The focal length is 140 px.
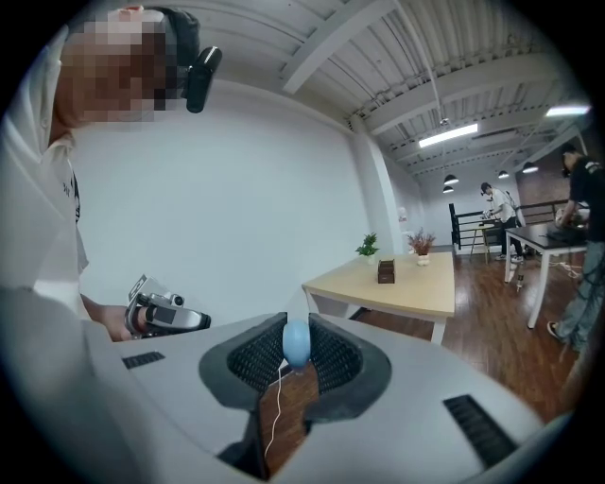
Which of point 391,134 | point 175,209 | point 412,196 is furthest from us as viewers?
point 412,196

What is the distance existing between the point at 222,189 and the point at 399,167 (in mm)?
4352

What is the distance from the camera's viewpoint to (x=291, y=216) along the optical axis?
3.599 feet

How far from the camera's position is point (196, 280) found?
0.68m

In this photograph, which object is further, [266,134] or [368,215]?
[368,215]

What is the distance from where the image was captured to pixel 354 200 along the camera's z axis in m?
1.67

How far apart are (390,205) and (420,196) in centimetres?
351.1

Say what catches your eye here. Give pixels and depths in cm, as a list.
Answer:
- small plant (367, 248): 121.0 cm

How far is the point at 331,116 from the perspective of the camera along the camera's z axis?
1.46 m

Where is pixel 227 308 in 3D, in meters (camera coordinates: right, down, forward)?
(-0.460, 0.407, 0.768)

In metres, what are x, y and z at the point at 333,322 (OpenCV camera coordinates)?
(0.020, 0.053, 0.085)

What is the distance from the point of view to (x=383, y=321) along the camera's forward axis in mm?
1367

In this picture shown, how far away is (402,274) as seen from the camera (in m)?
0.83

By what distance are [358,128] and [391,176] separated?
1.50 meters

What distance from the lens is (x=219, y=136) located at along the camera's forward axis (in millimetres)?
782

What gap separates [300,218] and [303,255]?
300 millimetres

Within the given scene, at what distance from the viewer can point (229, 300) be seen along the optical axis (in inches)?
30.79

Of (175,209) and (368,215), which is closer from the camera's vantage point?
(175,209)
